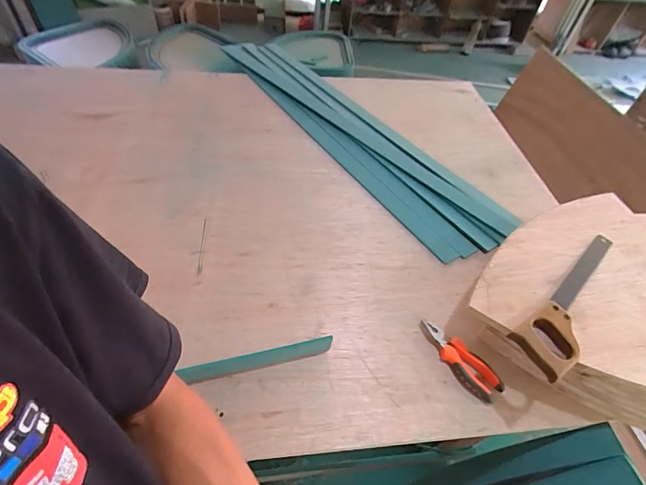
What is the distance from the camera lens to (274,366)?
64.8cm

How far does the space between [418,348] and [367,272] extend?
0.19 m

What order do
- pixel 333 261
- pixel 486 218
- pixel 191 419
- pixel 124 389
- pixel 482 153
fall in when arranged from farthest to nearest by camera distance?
1. pixel 482 153
2. pixel 486 218
3. pixel 333 261
4. pixel 191 419
5. pixel 124 389

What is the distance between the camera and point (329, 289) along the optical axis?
758mm

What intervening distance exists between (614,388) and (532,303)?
0.564 ft

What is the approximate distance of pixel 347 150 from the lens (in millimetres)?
1072

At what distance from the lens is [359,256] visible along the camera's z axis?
2.687ft

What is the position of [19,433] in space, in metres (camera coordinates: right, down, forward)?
(-0.156, 0.098, 0.188)

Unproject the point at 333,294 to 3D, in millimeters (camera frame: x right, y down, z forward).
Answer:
(22, 106, 751)

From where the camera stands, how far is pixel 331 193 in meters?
0.94

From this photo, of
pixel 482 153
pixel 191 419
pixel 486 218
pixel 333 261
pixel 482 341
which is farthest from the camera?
pixel 482 153

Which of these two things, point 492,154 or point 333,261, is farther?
point 492,154

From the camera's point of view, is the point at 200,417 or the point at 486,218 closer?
the point at 200,417

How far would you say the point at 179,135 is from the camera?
1.05 m

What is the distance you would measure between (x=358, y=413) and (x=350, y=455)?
24.20 inches

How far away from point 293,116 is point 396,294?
2.344ft

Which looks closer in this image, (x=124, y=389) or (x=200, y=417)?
(x=124, y=389)

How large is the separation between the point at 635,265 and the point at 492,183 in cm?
40.2

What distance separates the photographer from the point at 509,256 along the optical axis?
0.68 metres

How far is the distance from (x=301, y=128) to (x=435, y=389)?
82.7 cm

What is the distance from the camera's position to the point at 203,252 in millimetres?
794

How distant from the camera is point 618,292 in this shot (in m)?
0.65

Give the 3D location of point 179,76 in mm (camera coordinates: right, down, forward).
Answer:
(-477, -550, 1215)
